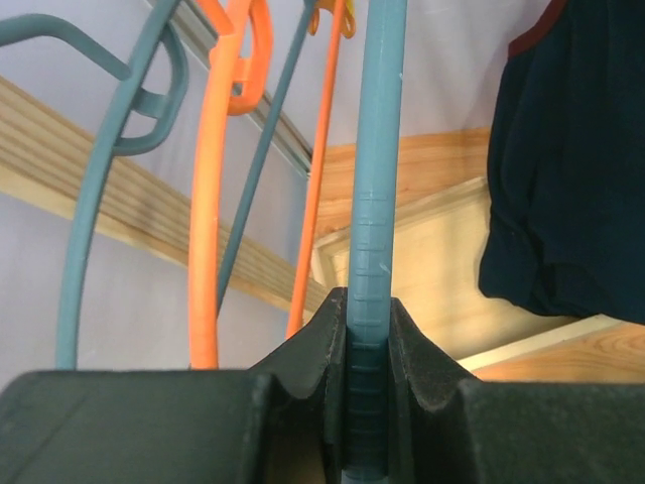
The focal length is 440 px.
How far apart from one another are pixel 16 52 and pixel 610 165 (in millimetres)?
530

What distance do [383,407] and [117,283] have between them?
34.5 centimetres

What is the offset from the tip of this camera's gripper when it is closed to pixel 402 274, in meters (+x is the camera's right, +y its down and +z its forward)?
(0.100, 0.027, 0.469)

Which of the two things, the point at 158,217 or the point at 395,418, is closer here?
the point at 395,418

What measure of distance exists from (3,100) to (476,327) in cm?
51.8

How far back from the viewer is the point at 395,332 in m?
0.104

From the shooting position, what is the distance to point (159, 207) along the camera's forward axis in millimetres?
275

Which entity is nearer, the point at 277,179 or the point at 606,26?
the point at 606,26

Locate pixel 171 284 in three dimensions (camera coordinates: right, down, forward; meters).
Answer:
(-0.150, 0.043, 0.456)

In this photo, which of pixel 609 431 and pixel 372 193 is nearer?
pixel 609 431

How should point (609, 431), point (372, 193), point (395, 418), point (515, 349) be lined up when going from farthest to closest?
point (515, 349) > point (372, 193) > point (395, 418) > point (609, 431)

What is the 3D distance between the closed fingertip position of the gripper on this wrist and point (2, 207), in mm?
283

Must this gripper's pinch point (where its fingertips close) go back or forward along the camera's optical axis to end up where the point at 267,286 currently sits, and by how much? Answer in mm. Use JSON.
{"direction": "forward", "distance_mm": 230}

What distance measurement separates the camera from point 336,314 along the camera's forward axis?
11.8 cm

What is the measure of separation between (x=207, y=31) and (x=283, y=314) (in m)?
0.381

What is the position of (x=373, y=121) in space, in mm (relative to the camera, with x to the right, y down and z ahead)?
(14, -33, 119)

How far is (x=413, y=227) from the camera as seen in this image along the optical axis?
24.96 inches

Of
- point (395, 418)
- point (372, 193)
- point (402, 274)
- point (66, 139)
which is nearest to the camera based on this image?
point (395, 418)

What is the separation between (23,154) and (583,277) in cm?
47.9

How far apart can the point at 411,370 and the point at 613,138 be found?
0.446 m

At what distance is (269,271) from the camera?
0.387 meters

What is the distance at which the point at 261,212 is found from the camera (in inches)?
24.87

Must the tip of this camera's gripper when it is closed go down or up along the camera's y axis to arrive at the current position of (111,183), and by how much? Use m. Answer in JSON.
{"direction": "up", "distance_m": 0.051}

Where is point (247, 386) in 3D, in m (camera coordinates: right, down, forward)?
(-0.006, 0.012, 0.036)

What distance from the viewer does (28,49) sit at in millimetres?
337

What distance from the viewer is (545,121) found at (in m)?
0.454

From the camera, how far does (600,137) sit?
0.418 m
